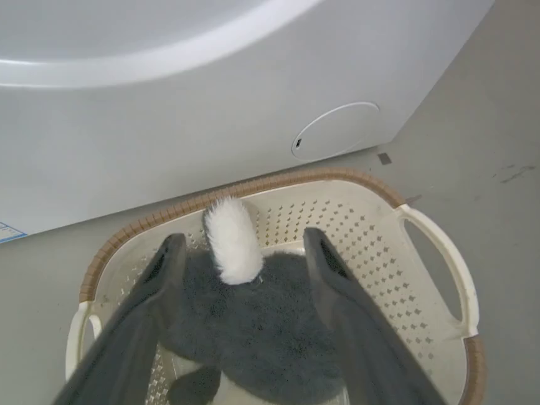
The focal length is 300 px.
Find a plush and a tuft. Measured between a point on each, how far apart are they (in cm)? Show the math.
Plush: pixel (258, 336), depth ≈ 27.2 cm
Tuft: pixel (233, 240), depth ≈ 27.7 cm
Offset in the image plane ≈ 8.9 cm
Depth offset = 27.7 − 27.2 = 0.5 cm
Distance = √(offset in the image plane² + depth offset²) = √(8.9² + 0.5²) = 8.9 cm
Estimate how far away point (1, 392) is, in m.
0.362
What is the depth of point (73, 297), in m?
0.401
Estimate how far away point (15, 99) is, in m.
0.218
